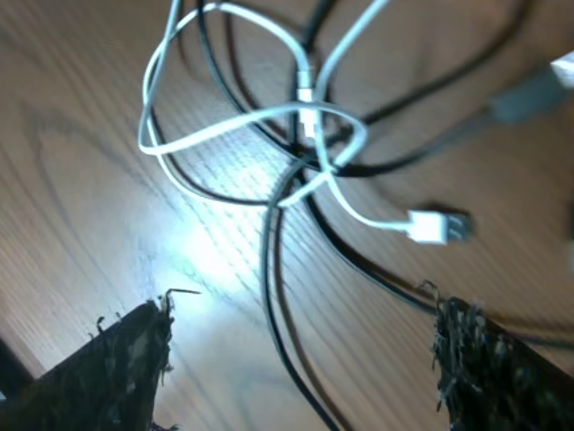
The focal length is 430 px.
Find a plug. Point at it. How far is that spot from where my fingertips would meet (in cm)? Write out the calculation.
Where the fingertips would meet: at (289, 347), depth ≈ 9.5 cm
Plug: at (435, 229), depth ≈ 20.3 cm
Forward = object depth − fingertip depth = 20.3 − 9.5 = 10.8 cm
Right of the fingertips ≈ 6.8 cm
Down from the fingertips ≈ -1.6 cm
Total distance = √(forward² + right² + down²) = √(10.8² + 6.8² + (-1.6)²) = 12.9 cm
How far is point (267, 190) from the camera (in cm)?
23.4
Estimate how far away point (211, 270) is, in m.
0.26
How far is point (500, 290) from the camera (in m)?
0.21
